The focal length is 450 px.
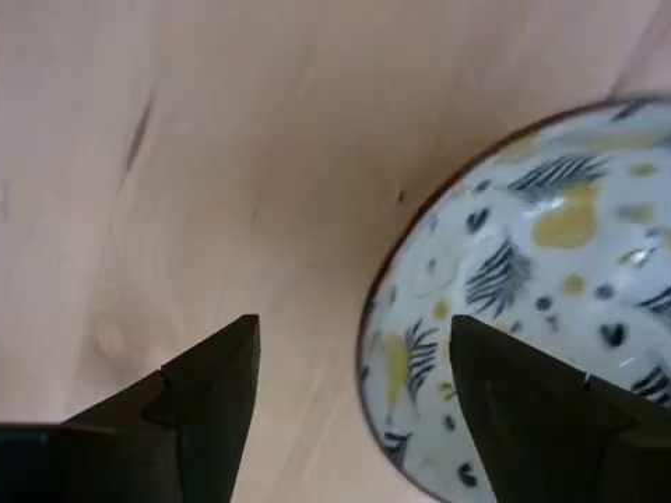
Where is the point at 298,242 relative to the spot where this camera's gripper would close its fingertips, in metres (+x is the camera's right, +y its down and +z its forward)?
(-0.014, -0.023, 0.047)

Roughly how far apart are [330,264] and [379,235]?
20mm

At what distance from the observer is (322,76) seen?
139mm

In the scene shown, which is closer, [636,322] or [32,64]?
[32,64]

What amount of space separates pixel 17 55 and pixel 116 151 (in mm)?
38

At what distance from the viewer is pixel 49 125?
0.437 ft

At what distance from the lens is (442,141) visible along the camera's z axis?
0.151m

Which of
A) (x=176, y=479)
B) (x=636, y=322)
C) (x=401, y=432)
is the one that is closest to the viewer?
(x=176, y=479)

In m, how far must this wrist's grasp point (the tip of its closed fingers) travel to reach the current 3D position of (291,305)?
0.057

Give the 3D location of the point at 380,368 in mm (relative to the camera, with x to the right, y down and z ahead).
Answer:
(12, 31, 121)

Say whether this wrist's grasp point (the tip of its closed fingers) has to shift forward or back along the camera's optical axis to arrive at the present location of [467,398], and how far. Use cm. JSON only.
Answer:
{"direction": "back", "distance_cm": 2.8}

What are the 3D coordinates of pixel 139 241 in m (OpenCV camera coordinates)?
(-0.067, -0.004, 0.149)

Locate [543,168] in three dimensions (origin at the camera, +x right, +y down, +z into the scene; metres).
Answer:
(0.061, -0.025, 0.140)

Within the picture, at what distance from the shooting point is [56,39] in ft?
0.414

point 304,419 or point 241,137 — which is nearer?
point 241,137

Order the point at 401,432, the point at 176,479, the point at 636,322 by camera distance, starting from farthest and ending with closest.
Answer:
the point at 636,322 > the point at 401,432 > the point at 176,479

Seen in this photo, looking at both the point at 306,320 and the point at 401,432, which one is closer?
the point at 401,432

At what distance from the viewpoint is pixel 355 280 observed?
164mm

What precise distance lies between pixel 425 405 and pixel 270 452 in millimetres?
82

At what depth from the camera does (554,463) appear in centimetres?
6.0

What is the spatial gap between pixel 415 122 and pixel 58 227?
123mm

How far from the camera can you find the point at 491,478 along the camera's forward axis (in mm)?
76

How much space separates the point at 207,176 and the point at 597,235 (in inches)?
5.13

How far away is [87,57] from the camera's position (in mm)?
129

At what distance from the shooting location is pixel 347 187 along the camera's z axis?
0.152 m

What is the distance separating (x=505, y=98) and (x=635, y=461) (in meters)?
0.125

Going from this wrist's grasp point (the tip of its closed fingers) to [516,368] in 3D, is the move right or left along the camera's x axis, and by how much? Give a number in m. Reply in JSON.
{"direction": "right", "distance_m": 0.028}
